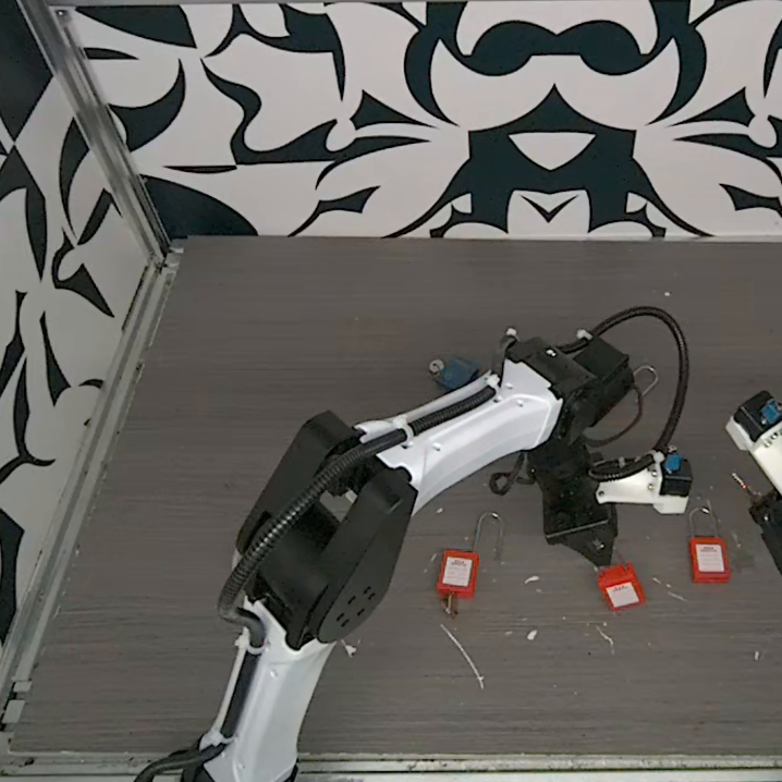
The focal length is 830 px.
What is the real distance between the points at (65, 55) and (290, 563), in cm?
80.7
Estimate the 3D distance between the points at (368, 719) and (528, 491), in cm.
28.5
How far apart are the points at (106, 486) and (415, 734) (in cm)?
47.9
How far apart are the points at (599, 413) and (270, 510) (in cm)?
33.6
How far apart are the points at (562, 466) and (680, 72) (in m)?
0.590
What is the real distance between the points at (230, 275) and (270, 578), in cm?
77.6
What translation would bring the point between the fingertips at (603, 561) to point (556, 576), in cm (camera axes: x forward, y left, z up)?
5.7, 4.7, -3.3
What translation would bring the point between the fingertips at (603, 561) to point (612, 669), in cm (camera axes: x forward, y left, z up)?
-0.5, -0.8, -11.0
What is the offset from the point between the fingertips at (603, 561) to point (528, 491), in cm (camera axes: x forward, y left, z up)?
-6.5, 7.9, 8.5
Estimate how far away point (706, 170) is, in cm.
120.6
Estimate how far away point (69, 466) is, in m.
1.051
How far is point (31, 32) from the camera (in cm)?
98.6
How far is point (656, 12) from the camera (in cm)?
102.2
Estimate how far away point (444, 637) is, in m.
0.873
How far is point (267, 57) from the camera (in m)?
1.053
